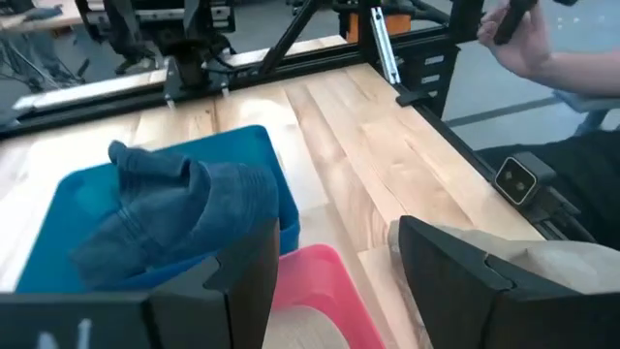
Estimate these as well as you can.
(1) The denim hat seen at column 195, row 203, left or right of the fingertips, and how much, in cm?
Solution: left by 12.4 cm
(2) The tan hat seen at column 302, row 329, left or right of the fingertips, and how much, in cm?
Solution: left by 1.9 cm
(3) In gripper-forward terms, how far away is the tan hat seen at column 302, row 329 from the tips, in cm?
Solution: 10.3 cm
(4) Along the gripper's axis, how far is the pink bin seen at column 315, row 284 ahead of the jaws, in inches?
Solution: 5.7 in
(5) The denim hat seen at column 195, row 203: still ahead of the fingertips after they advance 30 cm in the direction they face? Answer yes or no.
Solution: no
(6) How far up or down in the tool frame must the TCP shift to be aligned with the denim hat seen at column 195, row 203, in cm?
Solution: down by 7.1 cm
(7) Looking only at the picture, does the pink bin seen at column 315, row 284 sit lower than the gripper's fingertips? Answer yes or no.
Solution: yes
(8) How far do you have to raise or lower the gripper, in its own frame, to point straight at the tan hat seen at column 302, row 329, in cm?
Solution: down by 15.0 cm
